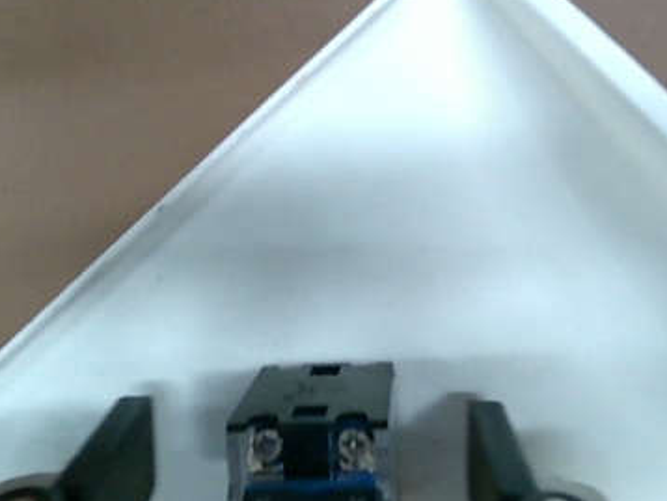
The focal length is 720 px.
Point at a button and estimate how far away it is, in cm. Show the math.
Position in the image: (312, 492)
Edge pixels: (228, 488), (395, 488)
Apparent size = 395 - 228 = 167 px
Physical size ≈ 3.1 cm
Depth = focal length · physical size / apparent size = 720 · 3.1 / 167 = 13.4 cm
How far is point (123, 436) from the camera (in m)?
0.138
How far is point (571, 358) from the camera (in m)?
0.160
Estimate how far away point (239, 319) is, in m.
0.167
